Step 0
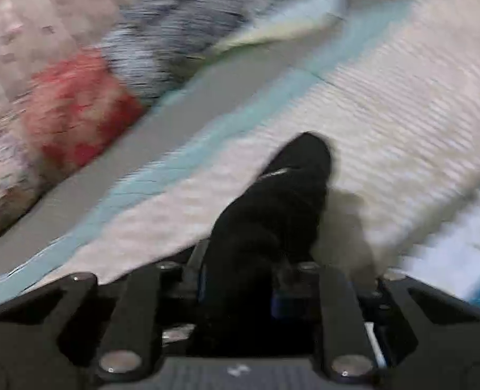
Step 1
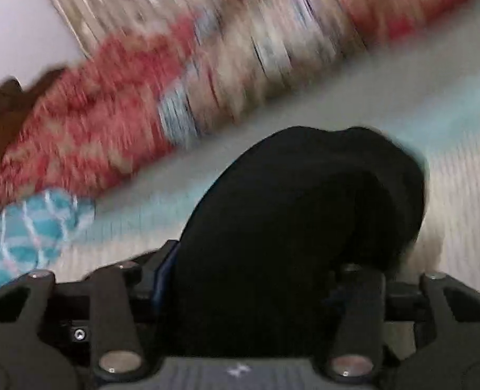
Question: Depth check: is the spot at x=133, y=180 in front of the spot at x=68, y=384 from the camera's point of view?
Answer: No.

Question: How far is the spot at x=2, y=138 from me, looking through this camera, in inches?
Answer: 44.3 in.

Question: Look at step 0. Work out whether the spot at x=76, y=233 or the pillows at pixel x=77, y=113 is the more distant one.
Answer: The pillows at pixel x=77, y=113.

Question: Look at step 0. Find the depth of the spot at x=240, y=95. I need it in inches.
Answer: 22.0 in.

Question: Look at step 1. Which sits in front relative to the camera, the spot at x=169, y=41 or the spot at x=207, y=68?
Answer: The spot at x=207, y=68.

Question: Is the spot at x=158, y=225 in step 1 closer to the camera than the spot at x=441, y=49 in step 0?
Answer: No.

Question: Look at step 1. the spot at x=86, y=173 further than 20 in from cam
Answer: Yes.

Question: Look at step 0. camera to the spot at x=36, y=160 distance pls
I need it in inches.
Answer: 27.5 in.

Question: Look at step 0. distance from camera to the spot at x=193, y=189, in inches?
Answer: 16.7 in.

